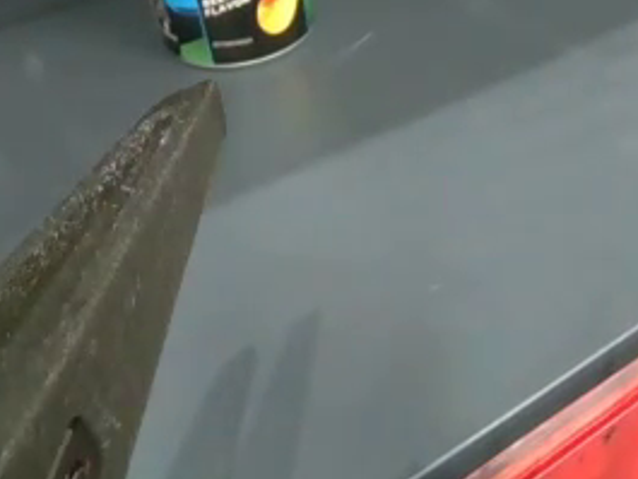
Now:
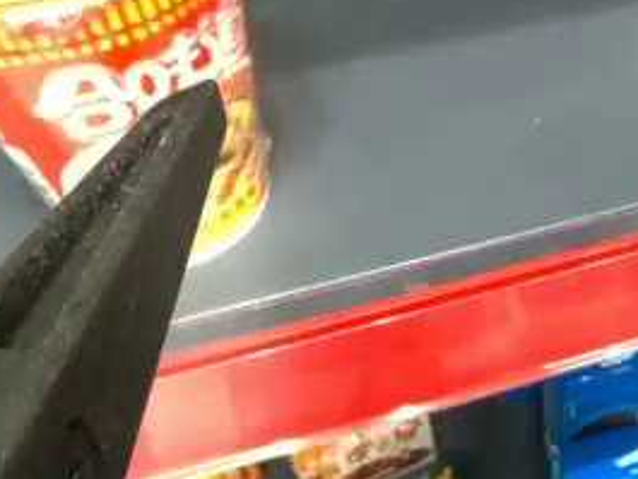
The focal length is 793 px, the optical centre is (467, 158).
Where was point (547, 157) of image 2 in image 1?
out of view
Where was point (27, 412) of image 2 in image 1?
on the gripper
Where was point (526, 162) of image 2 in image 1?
out of view
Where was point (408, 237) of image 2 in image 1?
out of view
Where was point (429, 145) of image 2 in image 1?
out of view
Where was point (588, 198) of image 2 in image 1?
out of view
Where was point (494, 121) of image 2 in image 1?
out of view
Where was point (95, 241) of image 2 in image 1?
on the gripper
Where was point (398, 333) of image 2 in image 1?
out of view
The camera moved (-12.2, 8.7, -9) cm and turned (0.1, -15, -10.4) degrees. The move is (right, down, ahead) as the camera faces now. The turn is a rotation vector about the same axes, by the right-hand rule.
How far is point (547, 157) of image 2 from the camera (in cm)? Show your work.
In image 1: out of view, so can't triangulate
Depth by eye ~ 30.3 cm
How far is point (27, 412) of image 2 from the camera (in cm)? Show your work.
In image 1: it moves with the camera, so can't triangulate
Depth by eye ~ 6.9 cm
